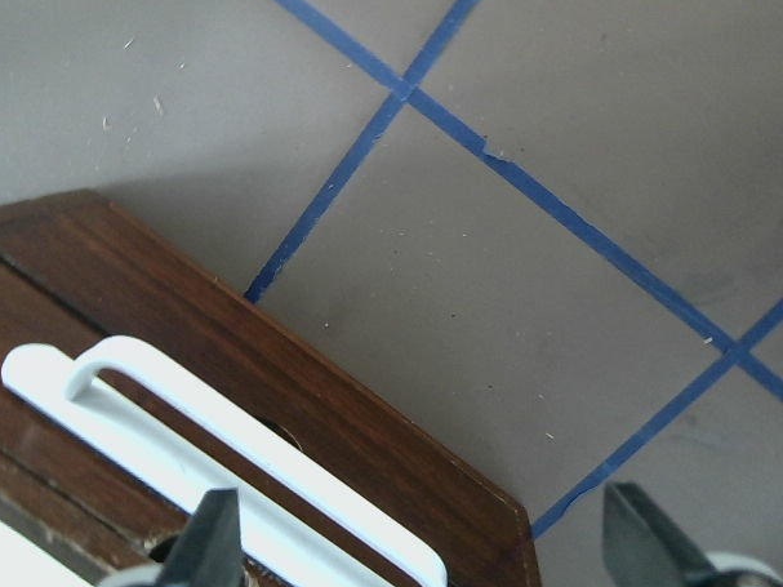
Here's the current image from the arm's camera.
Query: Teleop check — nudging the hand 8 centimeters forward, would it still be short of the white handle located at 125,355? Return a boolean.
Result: false
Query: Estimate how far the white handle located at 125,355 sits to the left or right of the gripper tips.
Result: That's 99 millimeters left.
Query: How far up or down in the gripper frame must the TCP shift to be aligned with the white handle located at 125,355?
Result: Move the gripper 27 millimeters up.
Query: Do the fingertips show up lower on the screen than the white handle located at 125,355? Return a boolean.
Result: True.
